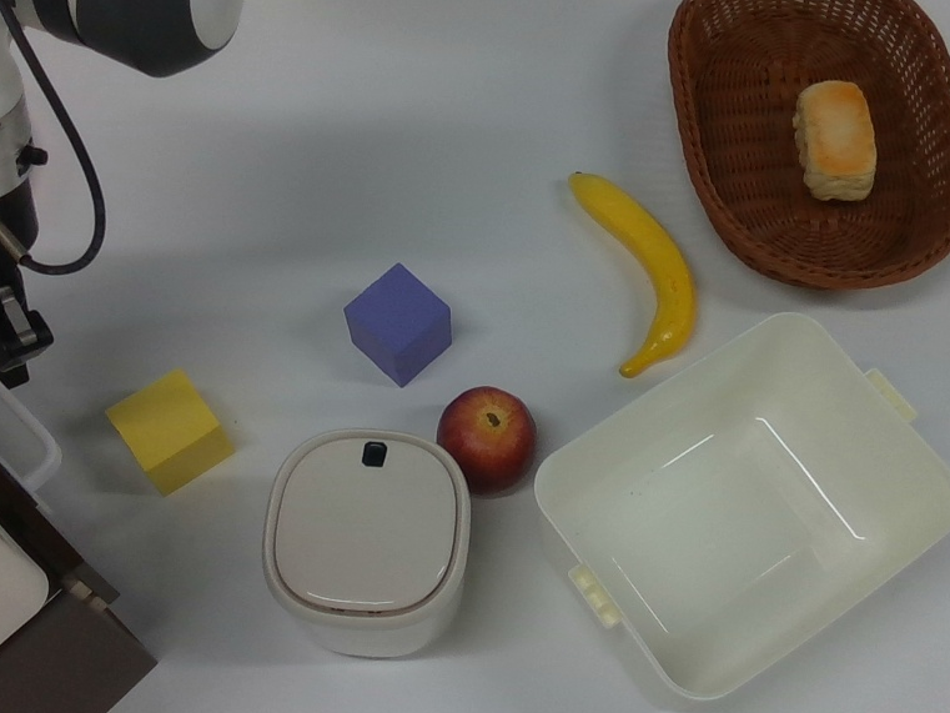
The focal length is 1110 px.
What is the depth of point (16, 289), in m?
0.658
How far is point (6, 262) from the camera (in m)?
0.644
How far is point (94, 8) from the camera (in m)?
0.565
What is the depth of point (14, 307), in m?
0.662
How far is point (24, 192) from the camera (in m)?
0.633
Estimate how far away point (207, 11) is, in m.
0.575
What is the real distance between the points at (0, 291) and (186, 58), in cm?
18.7
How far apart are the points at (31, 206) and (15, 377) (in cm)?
14.6
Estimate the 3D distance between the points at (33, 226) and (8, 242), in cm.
2.3
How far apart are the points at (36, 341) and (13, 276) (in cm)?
4.1
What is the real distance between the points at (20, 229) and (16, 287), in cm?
3.8
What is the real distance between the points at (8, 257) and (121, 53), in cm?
14.4
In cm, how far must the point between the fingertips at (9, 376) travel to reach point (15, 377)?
1.7
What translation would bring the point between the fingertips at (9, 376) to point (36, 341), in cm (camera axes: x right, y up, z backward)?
5.6, 2.2, 8.9
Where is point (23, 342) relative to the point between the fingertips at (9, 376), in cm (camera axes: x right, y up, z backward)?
5.0, 2.1, 9.4
